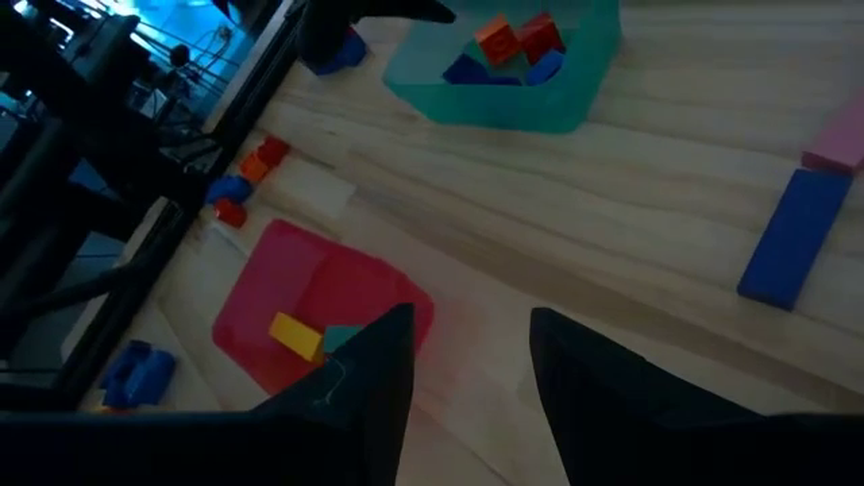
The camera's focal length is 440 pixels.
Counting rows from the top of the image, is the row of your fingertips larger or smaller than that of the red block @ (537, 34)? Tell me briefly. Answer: The row number is larger for the fingertips.
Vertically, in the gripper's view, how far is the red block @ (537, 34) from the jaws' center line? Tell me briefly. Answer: Move 3.7 in up.
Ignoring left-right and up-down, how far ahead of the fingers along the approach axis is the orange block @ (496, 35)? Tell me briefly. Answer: Close to 13.7 in.
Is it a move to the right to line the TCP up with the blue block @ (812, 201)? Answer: Yep
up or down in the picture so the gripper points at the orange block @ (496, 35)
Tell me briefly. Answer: In the picture, up.
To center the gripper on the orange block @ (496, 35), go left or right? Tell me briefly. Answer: Going by the photo, right.
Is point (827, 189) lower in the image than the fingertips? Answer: Nope.
